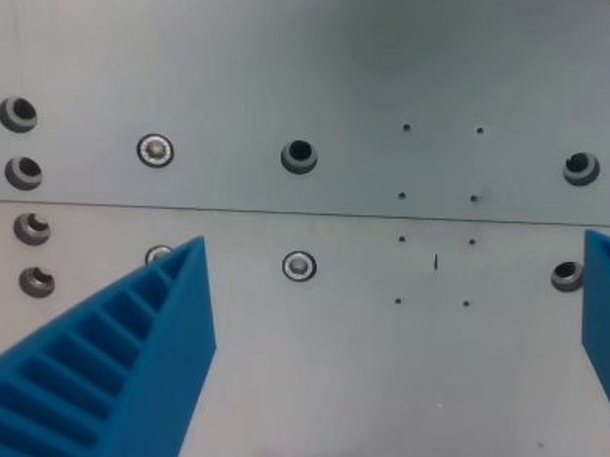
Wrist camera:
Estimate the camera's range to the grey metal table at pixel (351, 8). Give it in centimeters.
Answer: 43.0 cm
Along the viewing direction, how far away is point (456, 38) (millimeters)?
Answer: 433 mm
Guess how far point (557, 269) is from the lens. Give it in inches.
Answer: 19.2 in
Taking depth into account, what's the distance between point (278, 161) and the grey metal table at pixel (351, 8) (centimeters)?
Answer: 8.5 cm
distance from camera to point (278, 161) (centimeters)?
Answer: 46.9 cm
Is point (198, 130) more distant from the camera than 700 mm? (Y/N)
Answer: N
